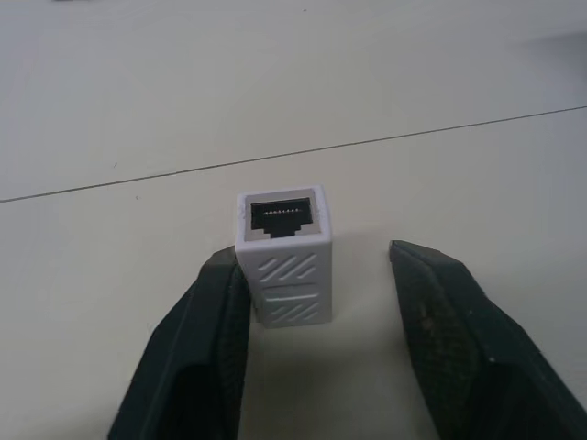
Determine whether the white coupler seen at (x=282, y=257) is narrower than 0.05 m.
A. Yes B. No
A
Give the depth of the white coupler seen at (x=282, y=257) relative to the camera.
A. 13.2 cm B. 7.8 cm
B
